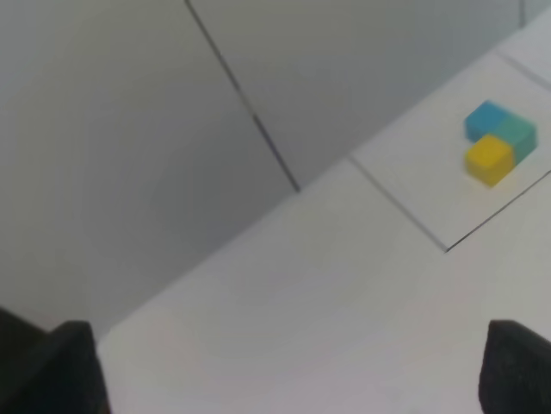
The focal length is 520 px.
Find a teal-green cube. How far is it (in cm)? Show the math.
Location: (515, 129)
Edges: (502, 120), (530, 151)
Apparent size = √((530 − 502)² + (151 − 120)²) = 42 px
Physical size ≈ 4.7 cm
Distance from the camera = focal length × physical size / apparent size = 520 × 4.7 / 42 = 58.2 cm
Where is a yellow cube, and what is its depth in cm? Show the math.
Location: (491, 159)
Edges: (473, 176), (506, 143)
Apparent size = √((506 − 473)² + (176 − 143)²) = 47 px
Physical size ≈ 5.1 cm
Distance from the camera = focal length × physical size / apparent size = 520 × 5.1 / 47 = 56.4 cm
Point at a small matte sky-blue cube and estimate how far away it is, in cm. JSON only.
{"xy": [488, 116], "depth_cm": 63.1}
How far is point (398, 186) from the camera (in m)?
0.668
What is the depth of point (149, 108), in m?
0.559
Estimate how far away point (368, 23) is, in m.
0.621
